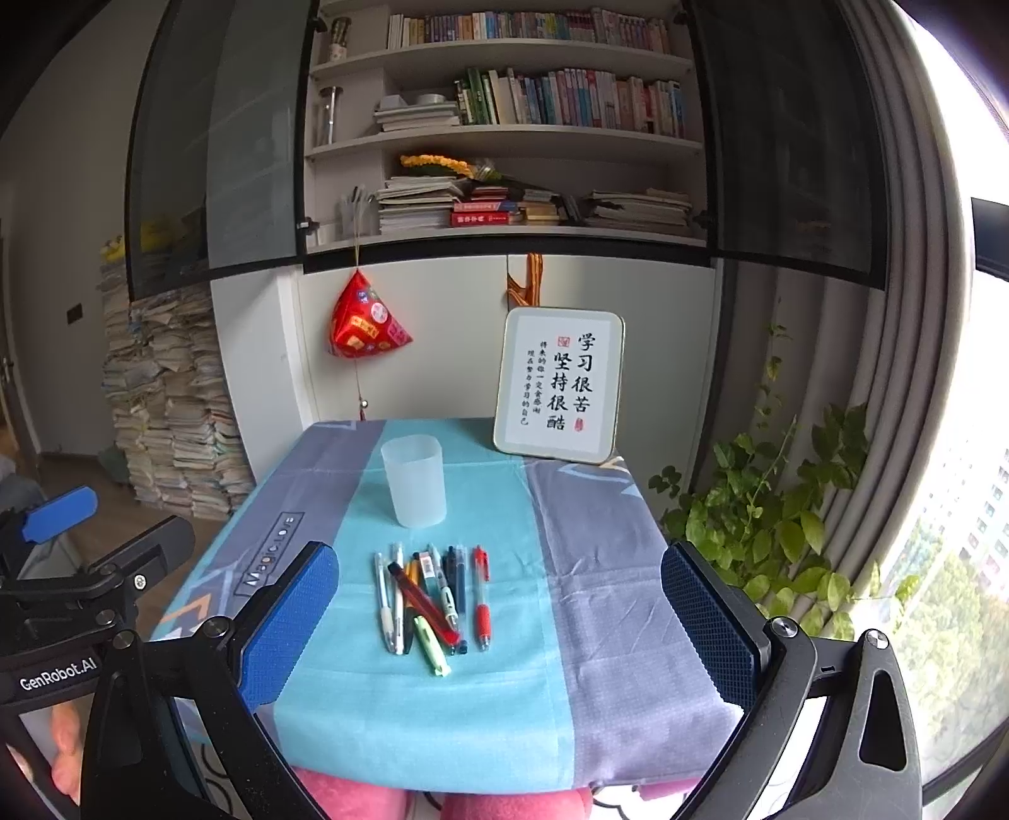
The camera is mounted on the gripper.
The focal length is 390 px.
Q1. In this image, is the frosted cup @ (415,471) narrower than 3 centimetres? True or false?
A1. False.

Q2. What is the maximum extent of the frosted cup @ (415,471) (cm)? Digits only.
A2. 11.7

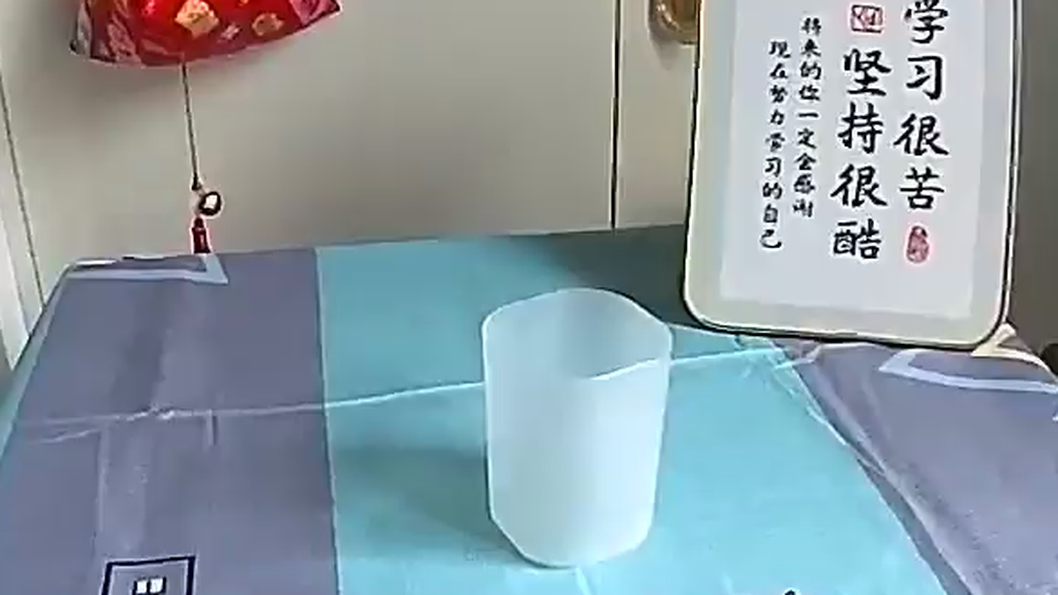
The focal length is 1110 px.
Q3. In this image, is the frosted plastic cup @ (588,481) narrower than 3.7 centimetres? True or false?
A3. False.

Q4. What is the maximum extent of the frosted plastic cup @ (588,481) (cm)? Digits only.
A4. 11.8

